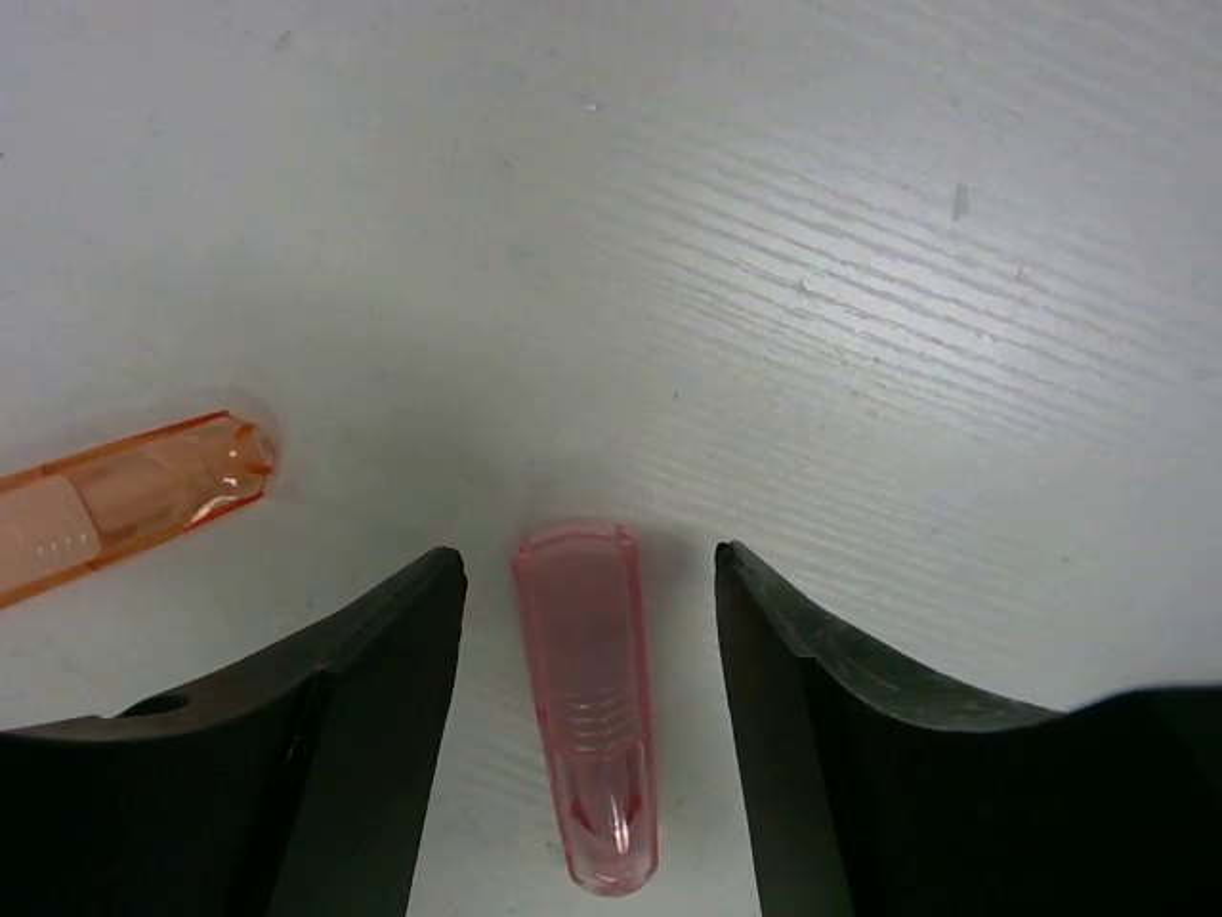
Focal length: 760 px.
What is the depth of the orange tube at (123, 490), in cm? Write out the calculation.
True size: about 2.3 cm
Edge pixels: (106, 446), (146, 547)
Size in the image = sqrt((146 - 106)^2 + (547 - 446)^2) = 109 px
Distance = focal length * true size / size in the image = 760 * 2.3 / 109 = 16.0 cm
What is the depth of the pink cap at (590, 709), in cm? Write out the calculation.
True size: about 2.6 cm
Edge pixels: (536, 714), (652, 705)
Size in the image = sqrt((652 - 536)^2 + (714 - 705)^2) = 116 px
Distance = focal length * true size / size in the image = 760 * 2.6 / 116 = 17.0 cm
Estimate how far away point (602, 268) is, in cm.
15.9
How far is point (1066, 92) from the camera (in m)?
0.155
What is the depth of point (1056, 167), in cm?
15.7
